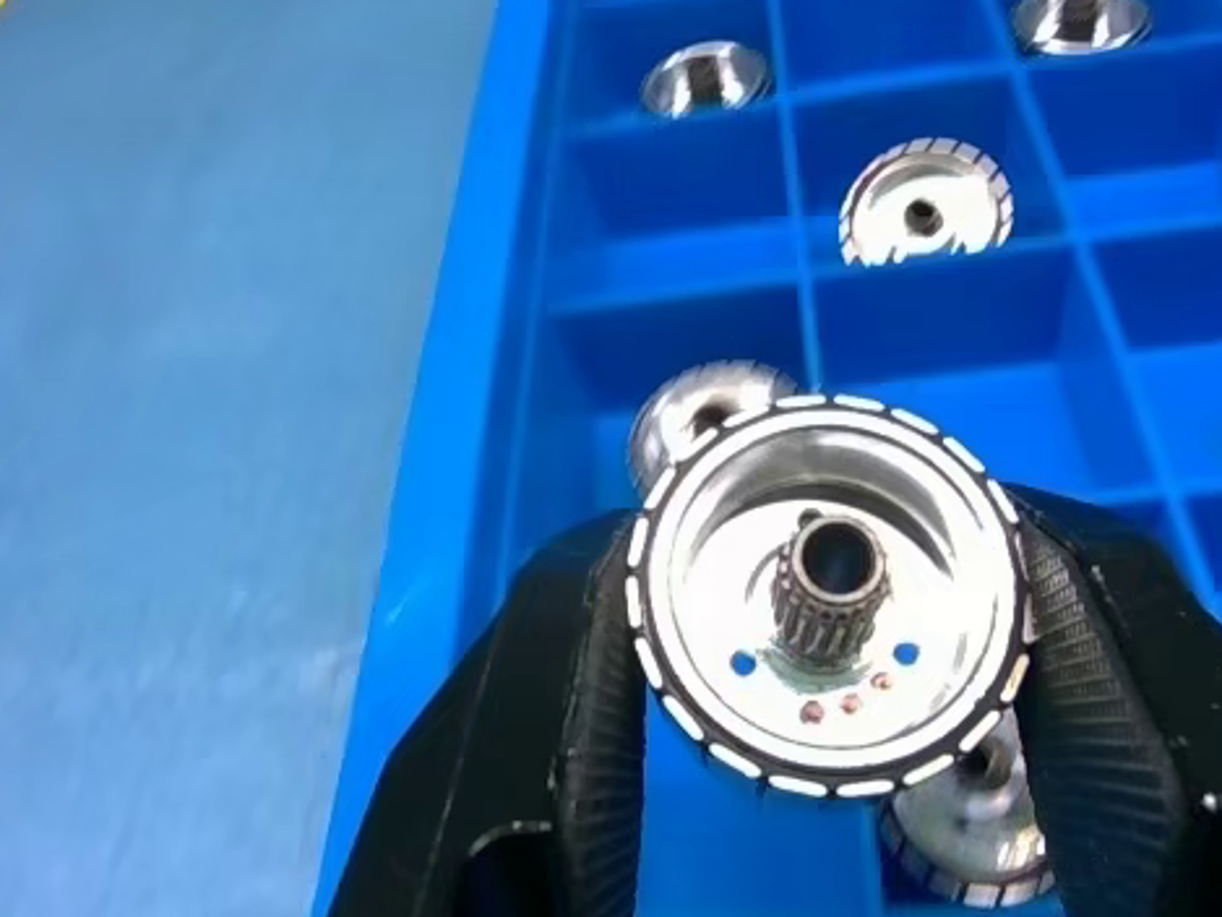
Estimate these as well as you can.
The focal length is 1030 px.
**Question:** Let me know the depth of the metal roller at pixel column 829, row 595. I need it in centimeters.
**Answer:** 9

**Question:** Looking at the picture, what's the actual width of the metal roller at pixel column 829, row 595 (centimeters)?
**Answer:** 3

